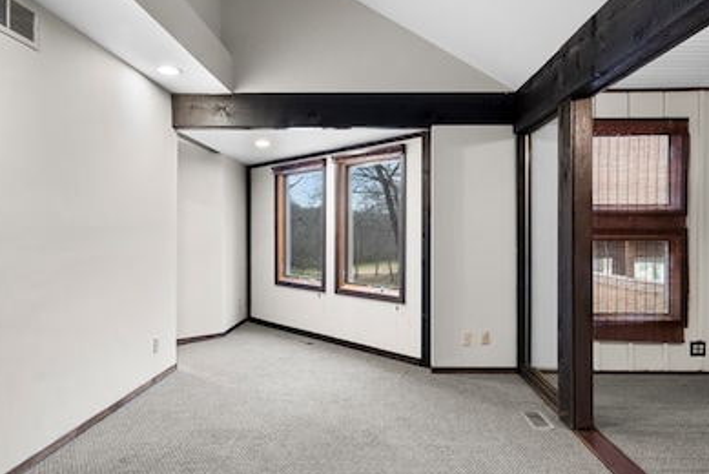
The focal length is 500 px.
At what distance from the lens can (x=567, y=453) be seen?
265 cm

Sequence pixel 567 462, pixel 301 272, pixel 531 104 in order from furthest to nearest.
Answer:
pixel 301 272 > pixel 531 104 > pixel 567 462

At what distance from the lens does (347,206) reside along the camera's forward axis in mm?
5090

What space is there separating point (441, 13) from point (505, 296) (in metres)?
2.20

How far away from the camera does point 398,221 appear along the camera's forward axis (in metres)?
4.65

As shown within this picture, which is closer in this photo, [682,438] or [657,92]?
[682,438]

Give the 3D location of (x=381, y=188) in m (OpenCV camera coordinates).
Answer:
(0.27, -0.47, 4.86)

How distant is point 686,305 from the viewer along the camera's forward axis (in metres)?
4.02

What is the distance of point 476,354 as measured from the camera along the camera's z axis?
13.4 feet

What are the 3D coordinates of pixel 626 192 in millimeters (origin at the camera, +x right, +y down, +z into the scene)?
(2210, -366, 4034)

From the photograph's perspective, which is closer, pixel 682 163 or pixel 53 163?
pixel 53 163

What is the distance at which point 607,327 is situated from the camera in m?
4.08

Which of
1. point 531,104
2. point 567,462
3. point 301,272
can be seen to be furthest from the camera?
point 301,272

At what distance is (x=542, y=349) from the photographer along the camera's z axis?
389cm

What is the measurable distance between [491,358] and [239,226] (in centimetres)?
320

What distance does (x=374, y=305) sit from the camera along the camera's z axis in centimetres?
472

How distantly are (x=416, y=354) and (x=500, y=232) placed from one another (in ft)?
4.12

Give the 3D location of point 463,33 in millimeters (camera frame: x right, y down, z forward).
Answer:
(769, -1425, 3470)

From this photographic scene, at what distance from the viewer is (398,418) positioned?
10.4 ft

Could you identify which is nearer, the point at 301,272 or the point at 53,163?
the point at 53,163

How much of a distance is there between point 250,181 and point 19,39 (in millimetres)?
3698

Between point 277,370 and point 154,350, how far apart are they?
0.98 meters

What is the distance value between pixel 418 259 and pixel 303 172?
1.87 m
